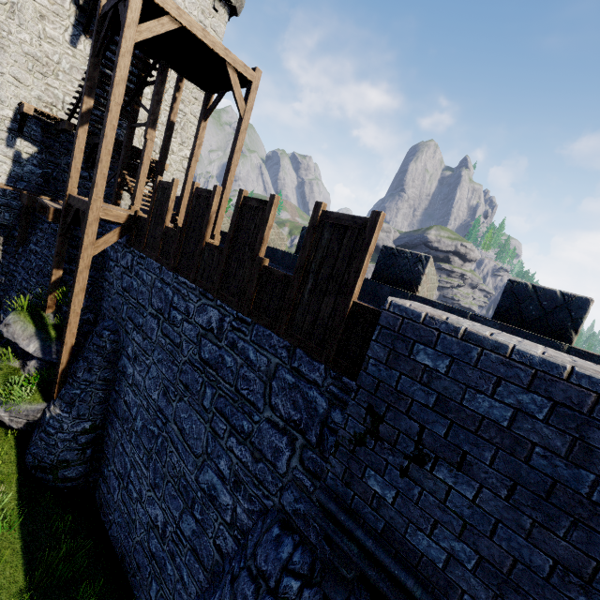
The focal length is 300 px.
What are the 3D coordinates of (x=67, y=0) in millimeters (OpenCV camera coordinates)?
(-10490, -13487, 13508)

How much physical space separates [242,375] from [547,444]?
4382 millimetres

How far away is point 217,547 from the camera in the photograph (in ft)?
18.4

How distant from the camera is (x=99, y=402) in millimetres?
9305

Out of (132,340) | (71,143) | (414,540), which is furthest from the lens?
(71,143)

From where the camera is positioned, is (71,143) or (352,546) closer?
(352,546)

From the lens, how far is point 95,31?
30.8 feet

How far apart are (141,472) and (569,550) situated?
8671 mm

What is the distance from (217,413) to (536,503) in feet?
16.4

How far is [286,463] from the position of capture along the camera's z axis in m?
4.70

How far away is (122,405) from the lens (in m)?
8.87

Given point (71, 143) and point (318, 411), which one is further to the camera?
point (71, 143)

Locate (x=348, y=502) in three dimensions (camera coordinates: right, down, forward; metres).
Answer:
(0.56, 2.34, 3.46)

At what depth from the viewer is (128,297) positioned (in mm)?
9172

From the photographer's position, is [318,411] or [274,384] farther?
[274,384]

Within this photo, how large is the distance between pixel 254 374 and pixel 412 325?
314 centimetres

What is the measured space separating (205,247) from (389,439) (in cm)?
522

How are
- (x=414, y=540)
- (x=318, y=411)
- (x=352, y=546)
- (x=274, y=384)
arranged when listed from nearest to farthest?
(x=414, y=540) → (x=352, y=546) → (x=318, y=411) → (x=274, y=384)

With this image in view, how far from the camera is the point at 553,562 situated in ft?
7.55

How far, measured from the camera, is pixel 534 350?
2506 mm

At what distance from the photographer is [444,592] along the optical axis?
9.05 feet

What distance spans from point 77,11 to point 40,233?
34.8 ft

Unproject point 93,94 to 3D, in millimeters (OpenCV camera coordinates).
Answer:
(-6735, -6704, 9773)
